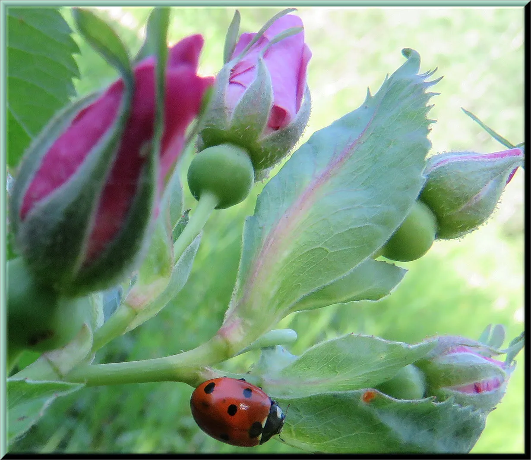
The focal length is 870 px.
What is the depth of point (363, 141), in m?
0.07
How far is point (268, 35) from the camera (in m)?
0.07
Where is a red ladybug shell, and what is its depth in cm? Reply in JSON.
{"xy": [235, 412], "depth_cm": 7.3}
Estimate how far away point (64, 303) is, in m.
0.05
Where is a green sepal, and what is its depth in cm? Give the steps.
Position in the image: (146, 182)
Opposite edges: (117, 280), (168, 10)
Apparent span = √((168 − 117)² + (280 − 10)²) = 275 px
Actual span ≈ 1.6 cm
Distance from the camera = focal length × actual span ÷ apparent span = 870 × 1.6 ÷ 275 = 5.1 cm
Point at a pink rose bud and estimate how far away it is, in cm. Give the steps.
Position in the image: (104, 177)
Opposite edges: (38, 277), (195, 35)
Apparent span = √((195 − 38)² + (277 − 35)²) = 288 px
Actual span ≈ 1.6 cm
Distance from the camera = focal length × actual span ÷ apparent span = 870 × 1.6 ÷ 288 = 4.8 cm
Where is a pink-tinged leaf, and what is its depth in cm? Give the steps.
Position in the image: (334, 202)
Opposite edges: (226, 336), (430, 73)
Apparent span = √((430 − 226)² + (336 − 73)²) = 333 px
Actual span ≈ 2.5 cm
Distance from the camera = focal length × actual span ÷ apparent span = 870 × 2.5 ÷ 333 = 6.5 cm
